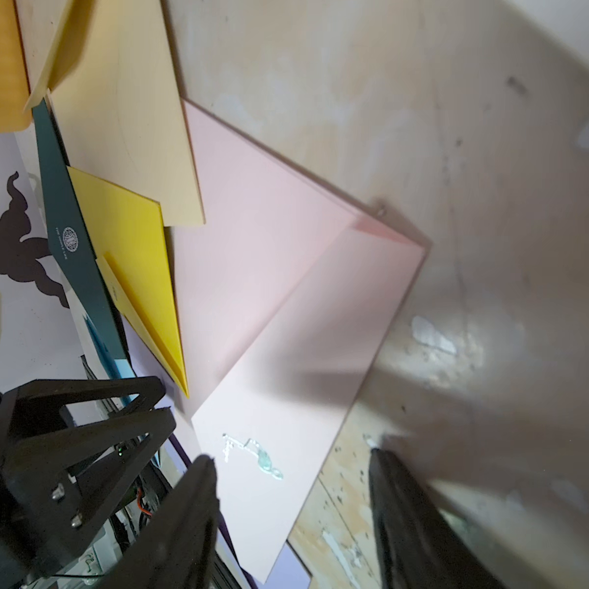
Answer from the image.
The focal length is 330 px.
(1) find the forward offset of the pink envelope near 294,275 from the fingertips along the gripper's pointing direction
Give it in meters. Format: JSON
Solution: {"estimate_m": 0.031}
